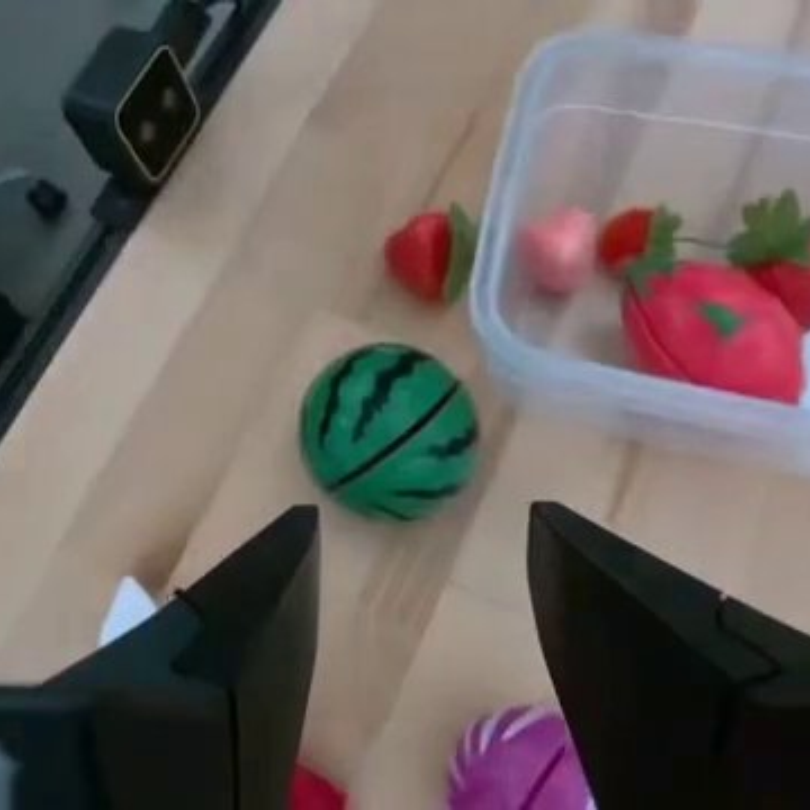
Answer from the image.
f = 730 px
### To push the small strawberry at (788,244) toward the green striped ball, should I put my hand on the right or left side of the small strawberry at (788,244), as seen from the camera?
right

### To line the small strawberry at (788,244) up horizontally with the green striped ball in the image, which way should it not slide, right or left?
right

